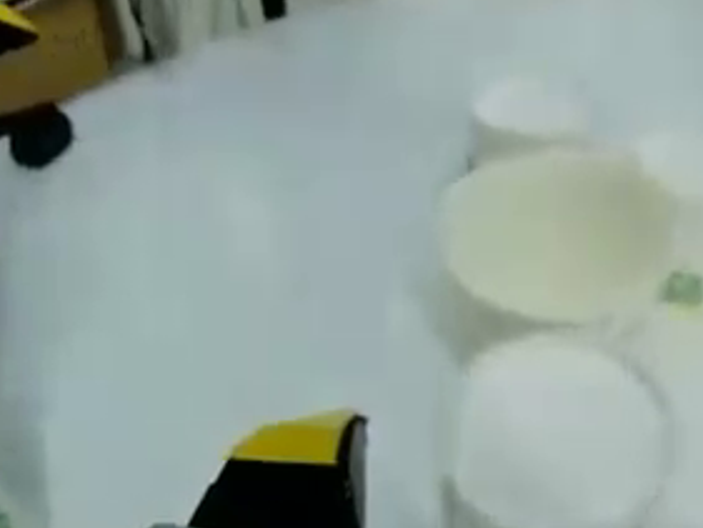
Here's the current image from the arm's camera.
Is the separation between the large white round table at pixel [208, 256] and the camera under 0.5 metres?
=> yes
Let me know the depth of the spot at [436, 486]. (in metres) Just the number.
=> 0.183
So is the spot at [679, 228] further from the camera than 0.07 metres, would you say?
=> yes
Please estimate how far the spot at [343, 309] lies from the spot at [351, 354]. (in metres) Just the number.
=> 0.026
